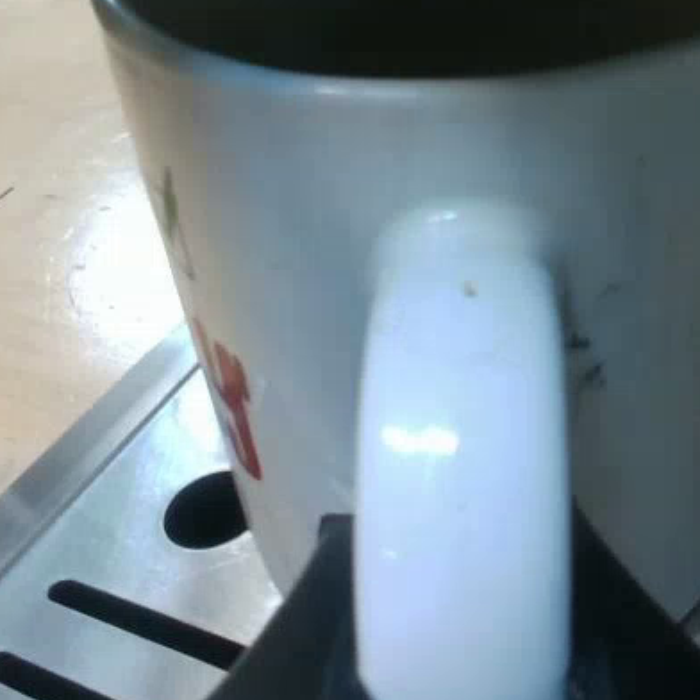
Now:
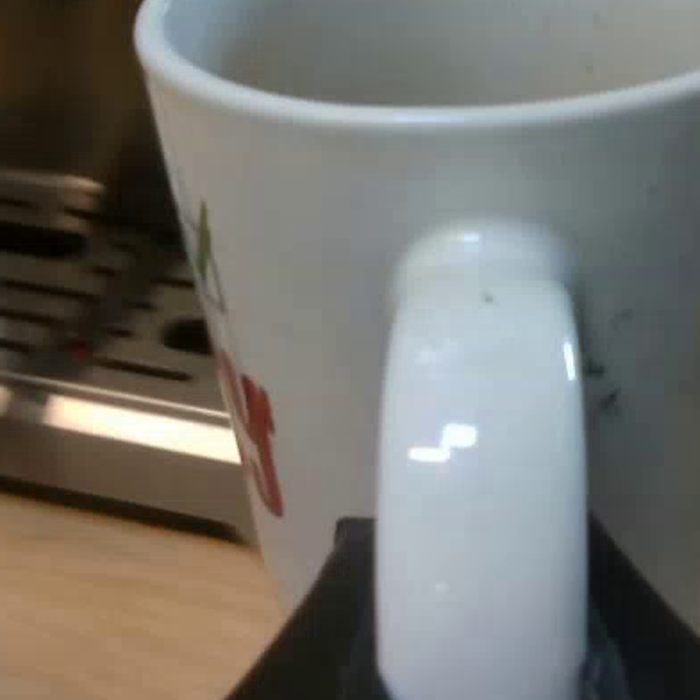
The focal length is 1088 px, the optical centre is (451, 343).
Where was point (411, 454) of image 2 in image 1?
moved
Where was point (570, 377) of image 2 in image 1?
moved
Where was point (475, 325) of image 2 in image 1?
moved
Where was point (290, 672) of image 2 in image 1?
on the gripper
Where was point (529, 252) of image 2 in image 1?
moved
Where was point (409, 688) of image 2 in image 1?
moved
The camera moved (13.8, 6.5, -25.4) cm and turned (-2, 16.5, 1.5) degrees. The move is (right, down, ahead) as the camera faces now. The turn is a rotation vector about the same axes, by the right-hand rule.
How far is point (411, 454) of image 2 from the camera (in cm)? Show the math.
Same point in image 1: it moved, so can't triangulate
Estimated depth ~ 8.7 cm
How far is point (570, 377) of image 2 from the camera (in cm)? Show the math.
Same point in image 1: it moved, so can't triangulate
Estimated depth ~ 9.5 cm
